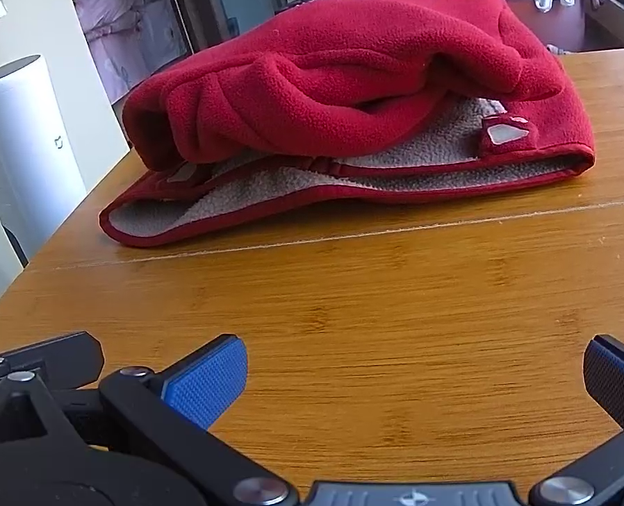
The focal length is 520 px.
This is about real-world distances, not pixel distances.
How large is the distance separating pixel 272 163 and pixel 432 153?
3.85 inches

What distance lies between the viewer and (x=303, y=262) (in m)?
0.289

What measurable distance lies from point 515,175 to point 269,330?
159 millimetres

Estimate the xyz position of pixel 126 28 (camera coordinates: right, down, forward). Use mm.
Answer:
(-850, -947, 2036)

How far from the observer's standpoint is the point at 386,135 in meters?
0.284

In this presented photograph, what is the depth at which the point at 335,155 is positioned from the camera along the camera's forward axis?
0.930 feet

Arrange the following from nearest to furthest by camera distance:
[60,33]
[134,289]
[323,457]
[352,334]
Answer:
1. [323,457]
2. [352,334]
3. [134,289]
4. [60,33]

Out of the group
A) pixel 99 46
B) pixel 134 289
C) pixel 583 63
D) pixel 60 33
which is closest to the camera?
pixel 134 289

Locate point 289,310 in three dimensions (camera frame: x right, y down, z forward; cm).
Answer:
(-1.2, 2.9, 25.9)

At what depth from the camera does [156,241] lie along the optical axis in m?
0.356

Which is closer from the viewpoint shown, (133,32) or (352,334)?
(352,334)

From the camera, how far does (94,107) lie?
971 millimetres

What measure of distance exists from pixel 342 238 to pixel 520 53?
0.155 meters

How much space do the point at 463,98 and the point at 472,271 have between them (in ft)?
0.385

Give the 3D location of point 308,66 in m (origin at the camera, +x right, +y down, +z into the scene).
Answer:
(-0.004, -0.103, 0.277)

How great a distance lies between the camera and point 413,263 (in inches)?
10.16

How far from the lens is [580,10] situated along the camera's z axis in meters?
1.616

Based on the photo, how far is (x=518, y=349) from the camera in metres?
0.192

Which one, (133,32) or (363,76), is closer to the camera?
(363,76)

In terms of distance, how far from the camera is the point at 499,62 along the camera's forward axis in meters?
0.251

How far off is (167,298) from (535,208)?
217mm

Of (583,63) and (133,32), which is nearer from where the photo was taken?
(583,63)

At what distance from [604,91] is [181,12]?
5.276ft
